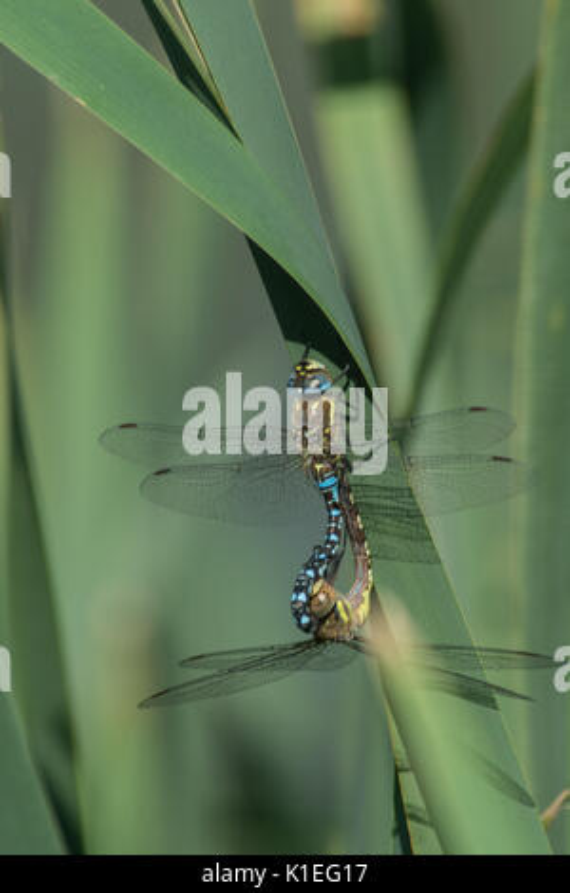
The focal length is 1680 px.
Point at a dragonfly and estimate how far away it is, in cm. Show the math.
Location: (291, 494)
Edge pixels: (113, 453), (527, 475)
Apparent size = sqrt((527 - 113)**2 + (475 - 453)**2) = 415 px
Physical size ~ 8.3 cm
Depth = focal length * physical size / apparent size = 1680 * 8.3 / 415 = 33.6 cm
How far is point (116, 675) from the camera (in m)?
0.442
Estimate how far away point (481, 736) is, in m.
0.272
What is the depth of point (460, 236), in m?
0.339
